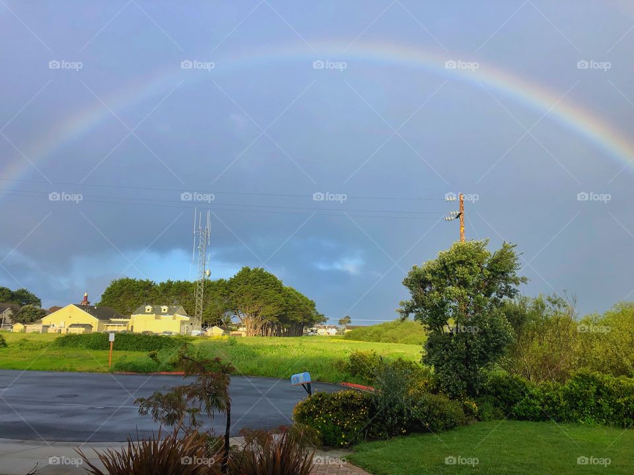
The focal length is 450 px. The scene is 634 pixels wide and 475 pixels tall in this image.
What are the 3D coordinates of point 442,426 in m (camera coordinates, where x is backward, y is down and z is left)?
(-12.25, 5.18, -3.44)

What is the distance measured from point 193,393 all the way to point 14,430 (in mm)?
9393

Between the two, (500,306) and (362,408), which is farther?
(500,306)

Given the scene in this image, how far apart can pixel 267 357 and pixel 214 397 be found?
2751 centimetres

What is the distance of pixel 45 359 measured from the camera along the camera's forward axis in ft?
120

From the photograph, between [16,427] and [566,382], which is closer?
[16,427]

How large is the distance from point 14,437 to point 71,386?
12315mm

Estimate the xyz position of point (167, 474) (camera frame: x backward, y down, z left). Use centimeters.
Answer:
(-483, 256, 161)

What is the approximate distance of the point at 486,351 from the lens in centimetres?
1473

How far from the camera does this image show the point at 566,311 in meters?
17.0

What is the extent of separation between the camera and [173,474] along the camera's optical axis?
16.0 ft

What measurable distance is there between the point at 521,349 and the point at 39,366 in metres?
32.2

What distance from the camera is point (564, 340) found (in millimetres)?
16641

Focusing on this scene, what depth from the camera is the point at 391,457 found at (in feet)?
30.7

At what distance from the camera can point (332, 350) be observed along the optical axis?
3744cm

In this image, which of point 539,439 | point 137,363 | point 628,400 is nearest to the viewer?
point 539,439

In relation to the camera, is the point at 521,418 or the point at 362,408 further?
the point at 521,418

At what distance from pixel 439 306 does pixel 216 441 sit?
1059 cm

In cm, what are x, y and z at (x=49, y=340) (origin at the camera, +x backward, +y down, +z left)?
(-4866, 1123, 2909)

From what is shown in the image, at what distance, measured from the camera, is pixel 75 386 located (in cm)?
2225

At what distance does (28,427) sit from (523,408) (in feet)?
48.6

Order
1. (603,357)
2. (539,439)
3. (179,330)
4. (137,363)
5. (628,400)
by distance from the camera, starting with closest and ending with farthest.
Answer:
(539,439) → (628,400) → (603,357) → (137,363) → (179,330)

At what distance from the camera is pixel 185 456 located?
501 centimetres
